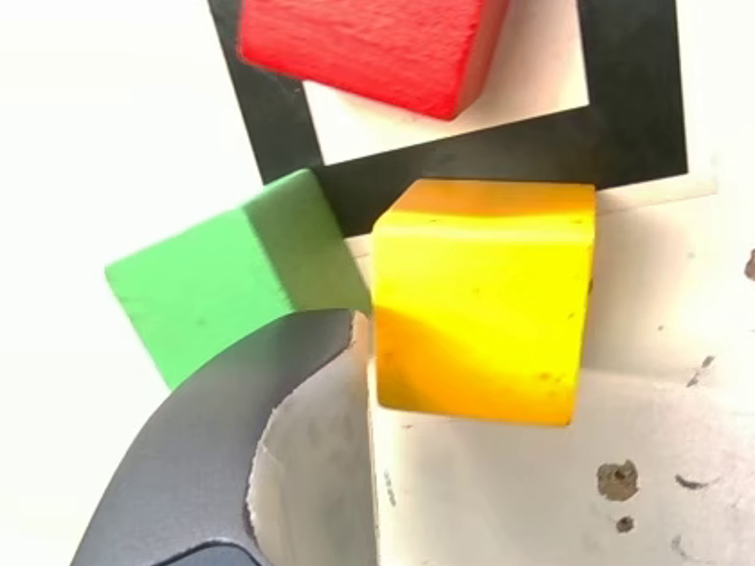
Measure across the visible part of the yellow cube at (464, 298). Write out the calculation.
True size ≈ 3.9 cm
Opposite edges: (373, 293), (584, 306)
Size in pixels = sqrt((584 - 373)^2 + (306 - 293)^2) = 211 px
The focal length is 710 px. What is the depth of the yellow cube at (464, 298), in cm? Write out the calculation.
Depth = focal length * true size / size in pixels = 710 * 3.9 / 211 = 13.1 cm
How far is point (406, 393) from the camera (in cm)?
14.5
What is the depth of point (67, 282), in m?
0.210
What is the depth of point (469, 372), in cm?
13.9
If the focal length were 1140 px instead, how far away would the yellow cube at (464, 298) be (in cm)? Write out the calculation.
Depth = focal length * true size / size in pixels = 1140 * 3.9 / 211 = 21.1 cm
